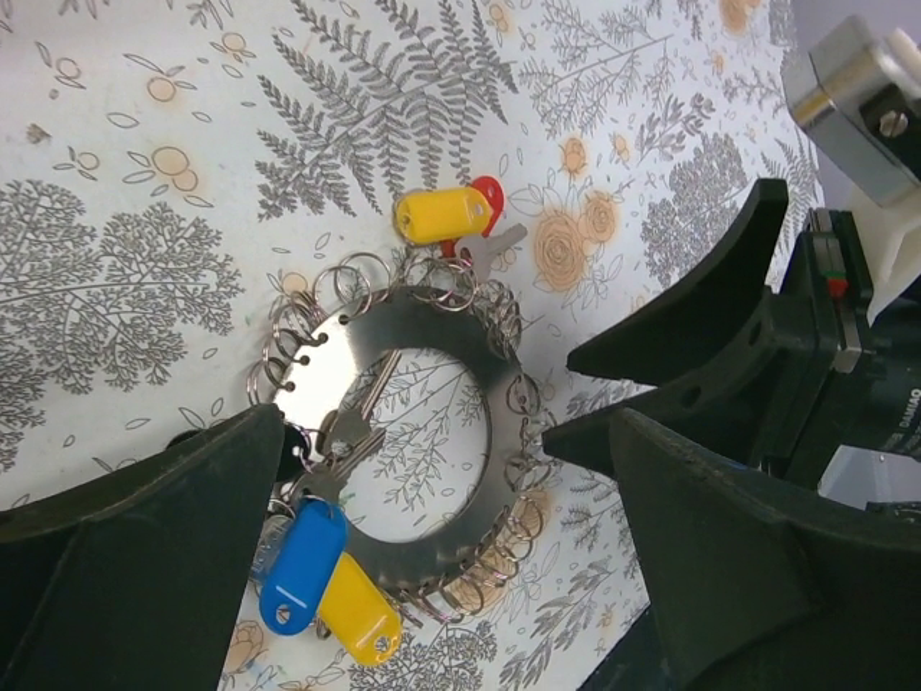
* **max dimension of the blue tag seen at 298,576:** 4.7 cm
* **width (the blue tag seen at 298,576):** 2.1 cm
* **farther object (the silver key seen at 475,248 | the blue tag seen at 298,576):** the silver key
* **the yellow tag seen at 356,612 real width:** 2.2 cm
